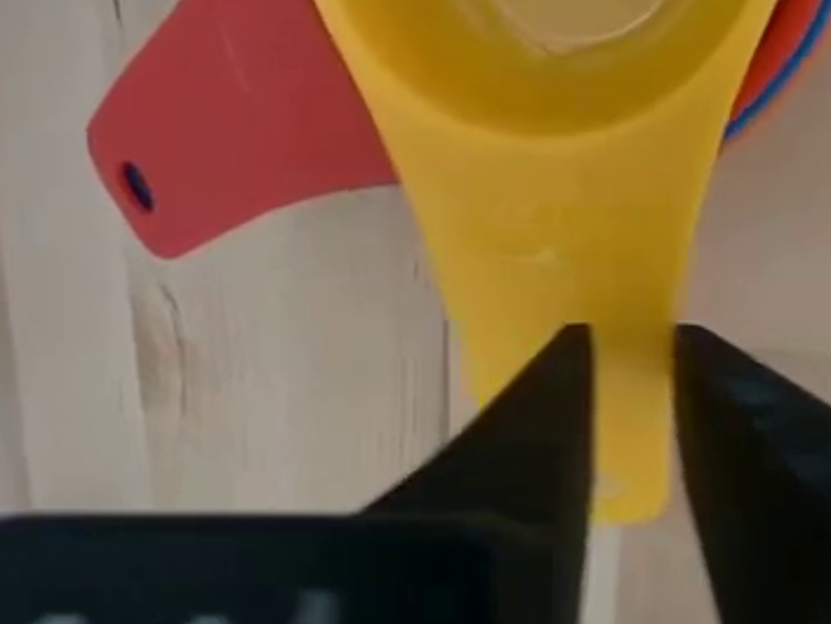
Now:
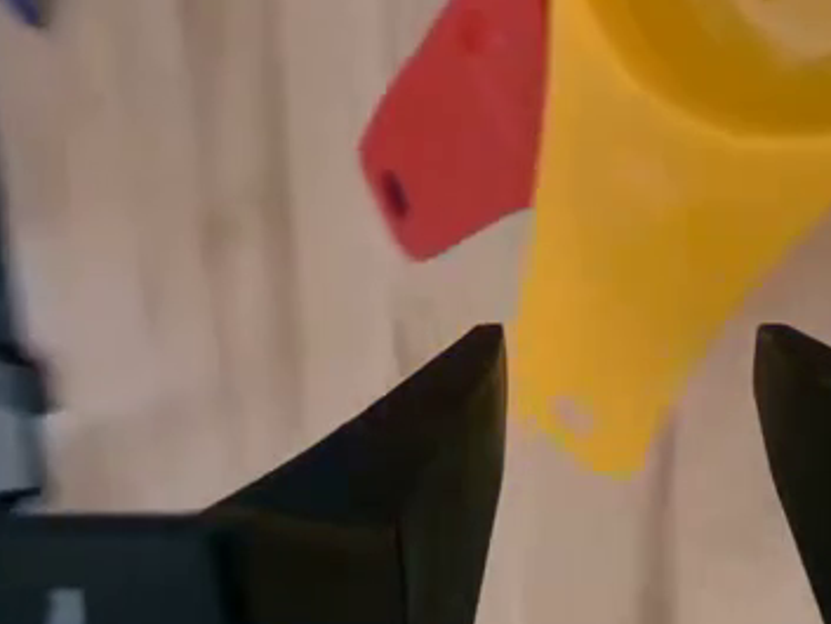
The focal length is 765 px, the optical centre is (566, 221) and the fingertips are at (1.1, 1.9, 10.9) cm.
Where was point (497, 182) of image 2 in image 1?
[267, 176]
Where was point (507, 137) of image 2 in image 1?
[272, 127]
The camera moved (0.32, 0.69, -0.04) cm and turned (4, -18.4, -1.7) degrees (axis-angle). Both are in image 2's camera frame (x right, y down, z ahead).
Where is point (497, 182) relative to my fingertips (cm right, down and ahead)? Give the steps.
Same point in image 1: (267, 176)
Lens distortion: small
With the camera's turn undone = (267, 176) rotated by (-4, 18.4, 1.7) degrees = (528, 226)
Disparity in y = 226 − 182 = 44 px
Pixels from centre = 226 − 221 = 5 px
Depth = (focal length × move down − pixels from centre × move ahead) ÷ disparity = (765 × 0.69 − 5 × (-0.04)) ÷ 44 = (527.85 − (-0.2)) ÷ 44 = 528.05 ÷ 44 = 12.0 cm
Right of the camera = (x − centre x) × depth ÷ focal length = (497 − 566) × 12.0 ÷ 765 = -1.1 cm
Down from the camera = (y − centre y) × depth ÷ focal length = (182 − 221) × 12.0 ÷ 765 = -0.6 cm
Offset = (right, down, depth) − fingertips = (-1.1, -0.6, 12.0) − (1.1, 1.9, 10.9) = (-2.2, -2.5, 1.1) cm
If I closed now, would that point be between the fingertips? no
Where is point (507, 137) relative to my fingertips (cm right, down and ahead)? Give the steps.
Same point in image 1: (272, 127)
Lens distortion: small
With the camera's turn undone = (272, 127) rotated by (-4, 18.4, 1.7) degrees = (534, 181)
Disparity in y = 181 − 137 = 44 px
Pixels from centre = 181 − 221 = -40 px
Depth = (focal length × move down − pixels from centre × move ahead) ÷ disparity = (765 × 0.69 − (-40) × (-0.04)) ÷ 44 = (527.85 − 1.6) ÷ 44 = 526.25 ÷ 44 = 12.0 cm
Right of the camera = (x − centre x) × depth ÷ focal length = (507 − 566) × 12.0 ÷ 765 = -0.9 cm
Down from the camera = (y − centre y) × depth ÷ focal length = (137 − 221) × 12.0 ÷ 765 = -1.3 cm
Offset = (right, down, depth) − fingertips = (-0.9, -1.3, 12.0) − (1.1, 1.9, 10.9) = (-2.0, -3.2, 1.1) cm
If I closed now, would that point be between the fingertips? no
